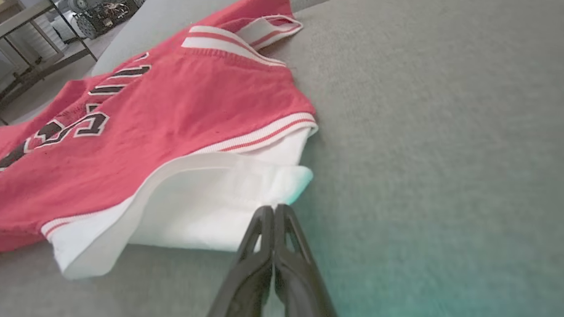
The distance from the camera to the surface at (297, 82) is 22.0 centimeters.
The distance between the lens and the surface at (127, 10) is 295.8 centimeters.
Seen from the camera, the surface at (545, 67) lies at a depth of 15.9 centimeters.
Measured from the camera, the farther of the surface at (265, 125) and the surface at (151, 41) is the surface at (151, 41).
